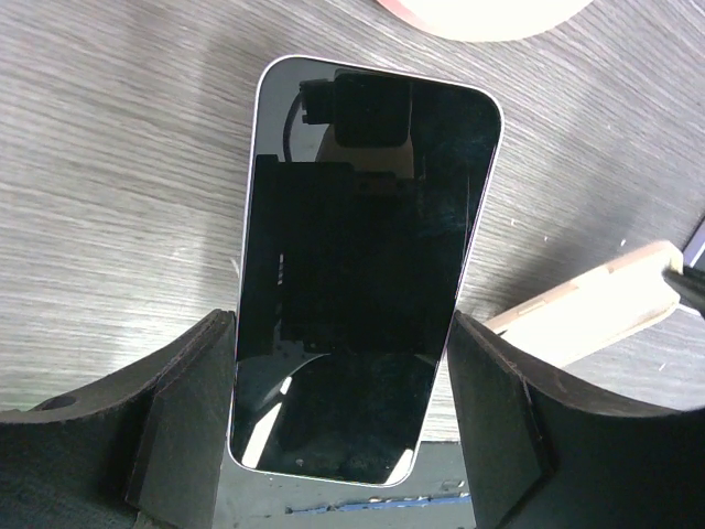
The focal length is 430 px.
Which would the camera see as farther away: point x=260, y=29 or point x=201, y=511?
Point x=260, y=29
Which would the camera see as farther away: point x=302, y=229 or point x=545, y=367?
Point x=302, y=229
Which would the camera see as farther away: point x=599, y=68 or point x=306, y=227?
Point x=599, y=68
